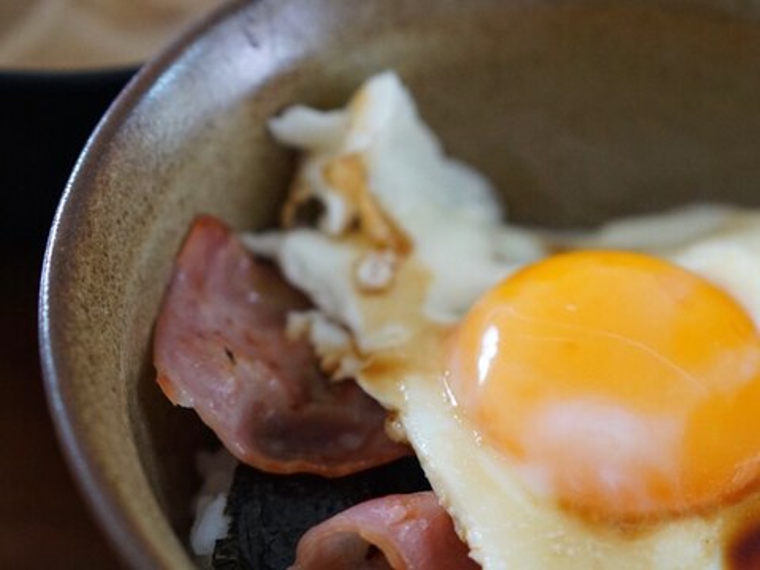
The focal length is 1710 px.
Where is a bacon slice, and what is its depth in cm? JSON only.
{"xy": [258, 366], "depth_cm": 24.2}
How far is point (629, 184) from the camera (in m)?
0.28
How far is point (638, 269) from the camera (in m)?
0.24
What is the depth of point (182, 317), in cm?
23.8
